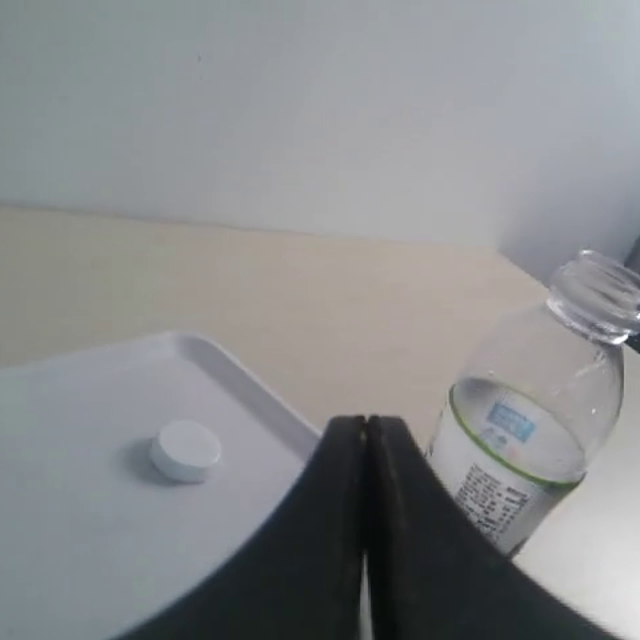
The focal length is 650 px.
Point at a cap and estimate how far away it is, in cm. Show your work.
Location: (188, 452)
Endpoints: (157, 433), (212, 470)
Apparent span = √((212 - 157)² + (470 - 433)²) = 66 px
Physical span ≈ 3.8 cm
Depth = focal length × physical span / apparent span = 650 × 3.8 / 66 = 37.4 cm
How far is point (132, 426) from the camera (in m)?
0.393
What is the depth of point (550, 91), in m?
0.945
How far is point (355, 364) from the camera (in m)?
0.579
